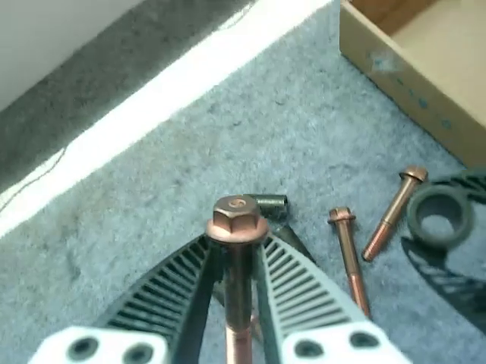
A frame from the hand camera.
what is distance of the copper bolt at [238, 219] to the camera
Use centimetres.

10.6 cm

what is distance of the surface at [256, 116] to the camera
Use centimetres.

30.5 cm

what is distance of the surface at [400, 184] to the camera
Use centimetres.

25.4 cm

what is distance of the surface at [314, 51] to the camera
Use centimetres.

31.0 cm

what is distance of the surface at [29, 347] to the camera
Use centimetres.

29.0 cm

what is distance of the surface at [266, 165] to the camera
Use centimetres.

28.7 cm

